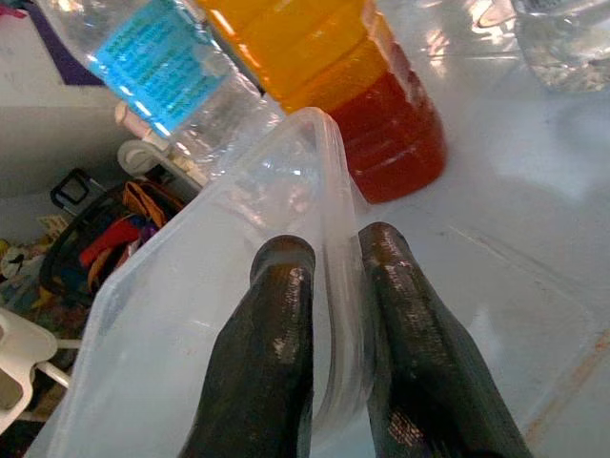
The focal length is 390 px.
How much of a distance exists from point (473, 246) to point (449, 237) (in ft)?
0.044

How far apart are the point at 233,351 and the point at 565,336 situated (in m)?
0.095

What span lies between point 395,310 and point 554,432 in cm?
6.4

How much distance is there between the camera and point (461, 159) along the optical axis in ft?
0.611

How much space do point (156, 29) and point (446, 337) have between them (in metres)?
0.208

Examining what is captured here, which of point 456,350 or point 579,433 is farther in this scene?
point 579,433

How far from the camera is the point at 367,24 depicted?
0.151 m

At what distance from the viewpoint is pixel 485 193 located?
16.3cm

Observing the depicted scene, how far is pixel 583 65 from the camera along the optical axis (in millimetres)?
152

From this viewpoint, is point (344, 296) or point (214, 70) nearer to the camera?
point (344, 296)

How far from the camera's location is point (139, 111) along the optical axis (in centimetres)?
21.3

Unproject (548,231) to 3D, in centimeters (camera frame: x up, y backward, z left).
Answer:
(-0.2, -13.1, -8.4)

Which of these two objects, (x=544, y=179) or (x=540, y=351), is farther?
(x=544, y=179)

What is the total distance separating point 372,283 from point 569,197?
102 millimetres

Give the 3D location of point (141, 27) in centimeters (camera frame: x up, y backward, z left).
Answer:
(10.2, -19.6, 8.3)

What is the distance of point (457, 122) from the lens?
0.676ft

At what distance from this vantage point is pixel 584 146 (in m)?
0.145

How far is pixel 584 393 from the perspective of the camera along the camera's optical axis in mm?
95

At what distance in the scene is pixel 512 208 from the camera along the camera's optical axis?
14.8 centimetres

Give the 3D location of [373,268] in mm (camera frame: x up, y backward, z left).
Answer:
(-9, -78, -14)

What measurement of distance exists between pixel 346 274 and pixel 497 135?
13.7cm

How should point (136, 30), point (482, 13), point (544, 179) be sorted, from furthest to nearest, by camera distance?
1. point (482, 13)
2. point (136, 30)
3. point (544, 179)

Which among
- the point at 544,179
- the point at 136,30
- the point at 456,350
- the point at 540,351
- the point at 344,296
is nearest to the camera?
the point at 456,350
